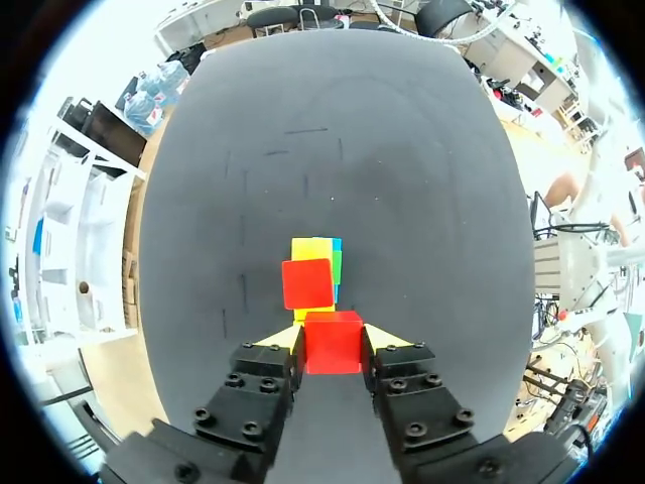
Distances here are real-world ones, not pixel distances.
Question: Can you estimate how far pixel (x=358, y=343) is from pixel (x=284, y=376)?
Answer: 0.050 m

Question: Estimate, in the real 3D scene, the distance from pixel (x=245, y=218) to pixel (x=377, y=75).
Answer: 0.338 m

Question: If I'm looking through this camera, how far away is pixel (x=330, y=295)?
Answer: 0.126 m

